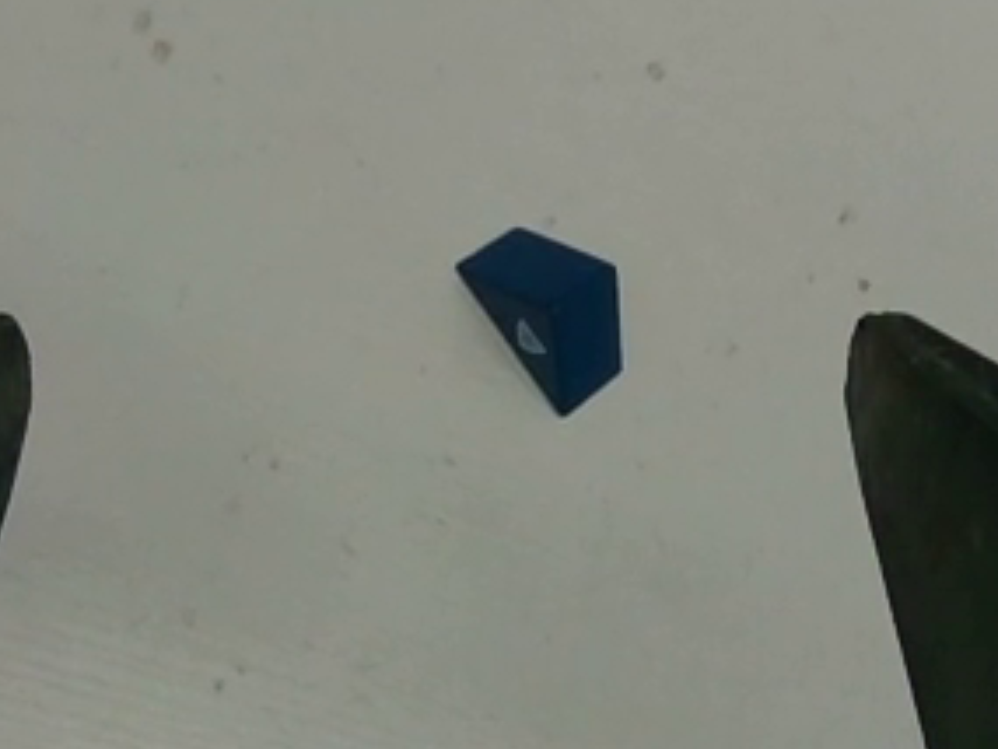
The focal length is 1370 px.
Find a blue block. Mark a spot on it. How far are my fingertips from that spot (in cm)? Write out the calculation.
Where the fingertips would meet: pixel (423, 411), depth ≈ 14.8 cm
Blue block: pixel (551, 295), depth ≈ 40.2 cm
Ahead = object depth − fingertip depth = 40.2 − 14.8 = 25.4 cm
Right of the fingertips ≈ 2.4 cm
Down from the fingertips ≈ 0.8 cm
Distance = √(ahead² + right² + down²) = √(25.4² + 2.4² + 0.8²) = 25.5 cm
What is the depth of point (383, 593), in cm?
36.6
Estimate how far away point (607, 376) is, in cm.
42.5
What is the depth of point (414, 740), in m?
0.352
